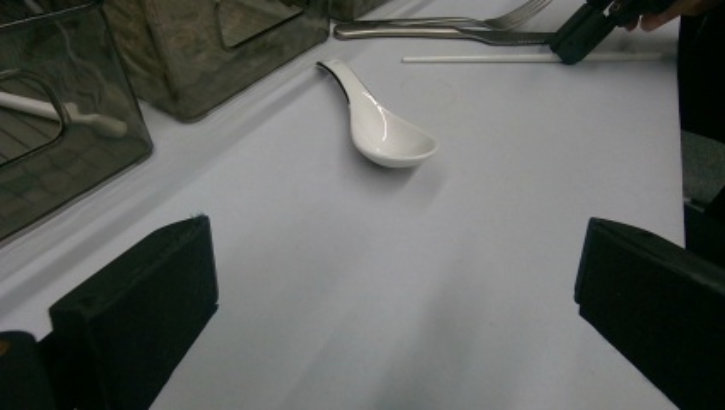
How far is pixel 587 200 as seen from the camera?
8.23 inches

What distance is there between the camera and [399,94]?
0.260 metres

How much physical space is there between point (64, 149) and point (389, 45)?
0.774 ft

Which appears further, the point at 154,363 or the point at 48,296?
the point at 48,296

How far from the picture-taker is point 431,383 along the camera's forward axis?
13.8 centimetres

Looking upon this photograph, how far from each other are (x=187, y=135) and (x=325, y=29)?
145mm

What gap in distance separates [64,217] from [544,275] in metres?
0.224

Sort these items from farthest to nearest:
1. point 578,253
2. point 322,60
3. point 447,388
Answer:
point 322,60, point 578,253, point 447,388

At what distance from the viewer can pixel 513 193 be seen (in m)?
0.207

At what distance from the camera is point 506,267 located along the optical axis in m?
0.175

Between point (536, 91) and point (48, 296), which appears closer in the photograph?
point (48, 296)

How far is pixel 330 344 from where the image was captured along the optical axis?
0.472 ft

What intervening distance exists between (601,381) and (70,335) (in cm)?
17.1

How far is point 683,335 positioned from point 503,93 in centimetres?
24.2

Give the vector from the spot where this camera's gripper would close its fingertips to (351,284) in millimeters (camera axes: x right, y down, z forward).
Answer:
(-15, 27, 48)

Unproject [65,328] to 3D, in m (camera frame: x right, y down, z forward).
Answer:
(-0.042, 0.018, 0.053)

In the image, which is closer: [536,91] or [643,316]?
[643,316]

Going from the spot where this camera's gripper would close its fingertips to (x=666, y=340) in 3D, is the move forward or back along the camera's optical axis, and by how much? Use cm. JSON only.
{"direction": "back", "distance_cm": 4.9}

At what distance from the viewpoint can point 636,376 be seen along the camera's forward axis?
147 mm

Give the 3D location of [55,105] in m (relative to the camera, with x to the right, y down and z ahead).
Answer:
(-0.124, -0.040, 0.148)

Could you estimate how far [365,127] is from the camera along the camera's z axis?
215mm

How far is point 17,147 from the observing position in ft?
0.619

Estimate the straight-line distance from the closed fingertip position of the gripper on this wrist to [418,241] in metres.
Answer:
0.069

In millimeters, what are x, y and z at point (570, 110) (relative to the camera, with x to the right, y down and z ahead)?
(151, -69, 268)

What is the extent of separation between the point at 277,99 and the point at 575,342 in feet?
0.692

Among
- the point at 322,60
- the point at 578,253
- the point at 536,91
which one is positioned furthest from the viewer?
the point at 536,91

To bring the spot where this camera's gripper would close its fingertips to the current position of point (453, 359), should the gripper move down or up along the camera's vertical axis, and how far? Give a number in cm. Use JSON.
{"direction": "down", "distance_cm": 5.3}
